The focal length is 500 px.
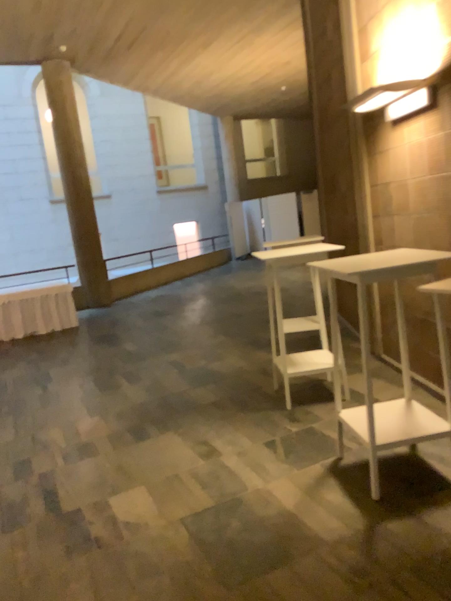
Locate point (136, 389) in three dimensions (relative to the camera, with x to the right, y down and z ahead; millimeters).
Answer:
(-806, 876, 4551)

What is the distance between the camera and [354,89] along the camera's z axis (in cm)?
445

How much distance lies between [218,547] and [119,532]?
1.75 ft

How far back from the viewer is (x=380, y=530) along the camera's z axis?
2.25 metres

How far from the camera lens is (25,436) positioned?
12.6 ft

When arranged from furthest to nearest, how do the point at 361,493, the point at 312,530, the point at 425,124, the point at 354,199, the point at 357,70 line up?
the point at 354,199 → the point at 357,70 → the point at 425,124 → the point at 361,493 → the point at 312,530

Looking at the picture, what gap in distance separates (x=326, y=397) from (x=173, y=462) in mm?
1398

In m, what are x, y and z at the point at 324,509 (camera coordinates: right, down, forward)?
(0.49, 1.06, 2.45)

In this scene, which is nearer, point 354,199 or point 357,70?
point 357,70

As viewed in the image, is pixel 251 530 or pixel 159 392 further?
pixel 159 392

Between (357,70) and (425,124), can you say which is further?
(357,70)

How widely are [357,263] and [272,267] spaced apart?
1.19 m

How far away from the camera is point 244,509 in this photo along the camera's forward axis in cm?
254

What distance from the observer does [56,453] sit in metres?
3.47

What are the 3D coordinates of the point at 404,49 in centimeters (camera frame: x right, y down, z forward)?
(123, -168, 342)

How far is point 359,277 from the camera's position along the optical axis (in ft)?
7.84

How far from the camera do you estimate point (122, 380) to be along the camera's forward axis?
4.85 meters

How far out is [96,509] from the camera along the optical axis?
271cm

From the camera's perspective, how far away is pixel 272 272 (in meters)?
3.69

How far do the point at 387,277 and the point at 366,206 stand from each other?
7.71 ft

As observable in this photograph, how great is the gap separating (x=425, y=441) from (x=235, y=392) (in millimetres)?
1694

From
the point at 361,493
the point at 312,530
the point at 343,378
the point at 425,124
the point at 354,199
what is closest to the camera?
the point at 312,530

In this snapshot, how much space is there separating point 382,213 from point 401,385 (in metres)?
1.87
